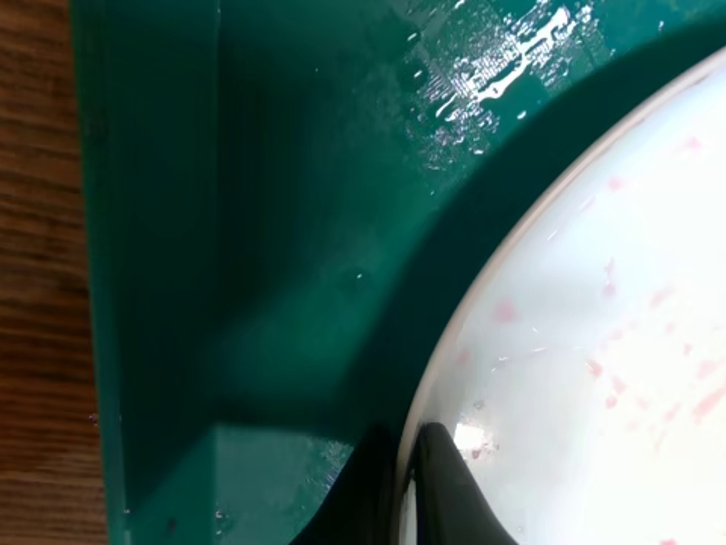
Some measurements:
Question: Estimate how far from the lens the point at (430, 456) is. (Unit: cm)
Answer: 7.7 cm from the camera.

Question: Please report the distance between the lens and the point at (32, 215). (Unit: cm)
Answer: That's 8.6 cm.

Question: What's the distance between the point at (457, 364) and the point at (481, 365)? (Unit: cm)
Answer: Best guess: 0.5 cm.

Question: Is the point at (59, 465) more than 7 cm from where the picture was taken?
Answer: yes

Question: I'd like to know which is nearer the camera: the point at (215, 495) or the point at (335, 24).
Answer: Looks like the point at (335, 24).

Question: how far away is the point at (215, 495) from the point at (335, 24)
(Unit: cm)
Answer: Around 9.1 cm, point to point.

